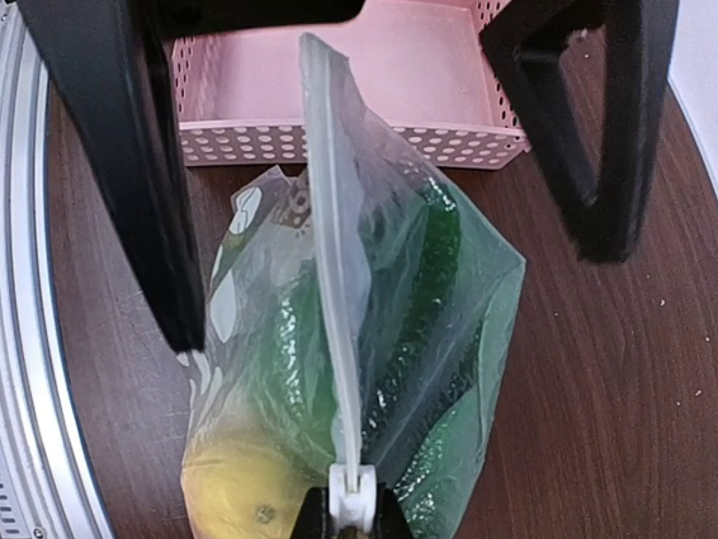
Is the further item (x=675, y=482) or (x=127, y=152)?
(x=675, y=482)

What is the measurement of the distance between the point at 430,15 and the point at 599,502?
49.5 centimetres

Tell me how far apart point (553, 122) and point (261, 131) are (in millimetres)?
215

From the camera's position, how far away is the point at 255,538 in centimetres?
11.9

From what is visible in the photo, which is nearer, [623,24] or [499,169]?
[623,24]

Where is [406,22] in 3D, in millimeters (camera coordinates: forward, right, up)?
(371, 47, 241)

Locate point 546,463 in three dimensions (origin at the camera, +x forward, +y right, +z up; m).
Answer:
(0.316, 0.159, -0.163)

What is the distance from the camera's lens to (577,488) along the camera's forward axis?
1.032 ft

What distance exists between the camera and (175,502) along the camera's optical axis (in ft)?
0.913

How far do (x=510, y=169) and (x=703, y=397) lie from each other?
12.85 inches

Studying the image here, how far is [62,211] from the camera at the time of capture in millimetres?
306

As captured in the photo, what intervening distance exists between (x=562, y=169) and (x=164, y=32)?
0.099m

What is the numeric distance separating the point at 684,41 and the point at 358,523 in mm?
626

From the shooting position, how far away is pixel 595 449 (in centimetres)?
32.3

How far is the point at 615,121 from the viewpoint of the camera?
0.240ft

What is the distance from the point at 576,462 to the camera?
319mm

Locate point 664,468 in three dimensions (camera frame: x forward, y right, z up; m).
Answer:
(0.327, 0.310, -0.199)

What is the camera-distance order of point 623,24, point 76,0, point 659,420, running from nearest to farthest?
point 76,0, point 623,24, point 659,420

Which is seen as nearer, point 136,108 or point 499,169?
point 136,108

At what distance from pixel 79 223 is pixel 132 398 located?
0.497 feet

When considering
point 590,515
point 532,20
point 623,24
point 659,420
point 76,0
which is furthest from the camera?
point 659,420

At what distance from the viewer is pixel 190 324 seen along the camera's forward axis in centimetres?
5.7

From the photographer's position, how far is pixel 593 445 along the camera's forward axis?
1.059 ft
